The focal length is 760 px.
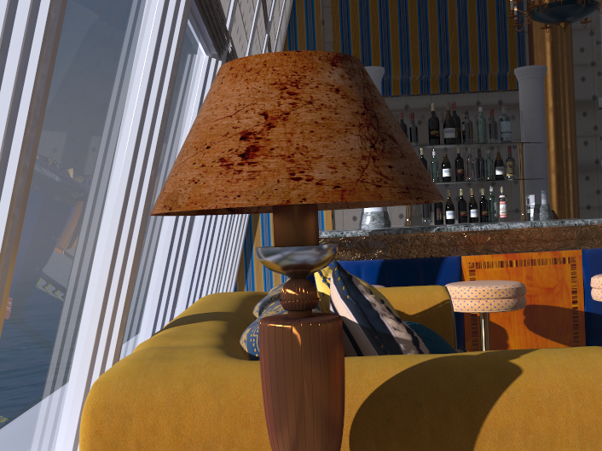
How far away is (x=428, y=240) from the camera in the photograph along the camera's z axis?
4037 mm

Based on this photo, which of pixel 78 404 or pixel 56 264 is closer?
pixel 78 404

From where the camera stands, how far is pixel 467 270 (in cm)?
410

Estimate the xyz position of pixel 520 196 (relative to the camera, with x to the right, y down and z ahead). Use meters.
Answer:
(1.58, -0.21, 5.51)

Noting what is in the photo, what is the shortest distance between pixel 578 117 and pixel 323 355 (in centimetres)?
1059

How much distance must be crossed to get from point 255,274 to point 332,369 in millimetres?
9629

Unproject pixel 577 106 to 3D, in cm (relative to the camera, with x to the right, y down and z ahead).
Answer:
(389, -167, 1081)

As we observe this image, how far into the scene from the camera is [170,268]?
466 centimetres

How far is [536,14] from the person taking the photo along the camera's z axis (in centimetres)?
755

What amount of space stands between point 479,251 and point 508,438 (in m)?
2.90

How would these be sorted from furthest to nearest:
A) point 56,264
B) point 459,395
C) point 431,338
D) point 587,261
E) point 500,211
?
point 56,264 → point 500,211 → point 587,261 → point 431,338 → point 459,395

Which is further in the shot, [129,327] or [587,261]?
[129,327]

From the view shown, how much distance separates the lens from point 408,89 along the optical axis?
10.7 m

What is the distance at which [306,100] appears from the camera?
1.02 meters

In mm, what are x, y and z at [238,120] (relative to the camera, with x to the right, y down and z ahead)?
(-85, -141, 1021)

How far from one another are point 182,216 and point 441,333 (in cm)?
229

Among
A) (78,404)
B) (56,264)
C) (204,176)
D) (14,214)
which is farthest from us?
(56,264)

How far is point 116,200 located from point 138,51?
763 millimetres

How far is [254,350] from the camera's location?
1618 millimetres

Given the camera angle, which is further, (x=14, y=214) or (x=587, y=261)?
(x=587, y=261)

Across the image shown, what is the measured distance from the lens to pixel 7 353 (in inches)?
754

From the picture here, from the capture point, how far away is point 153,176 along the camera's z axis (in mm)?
3206

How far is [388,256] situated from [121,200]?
1569 mm
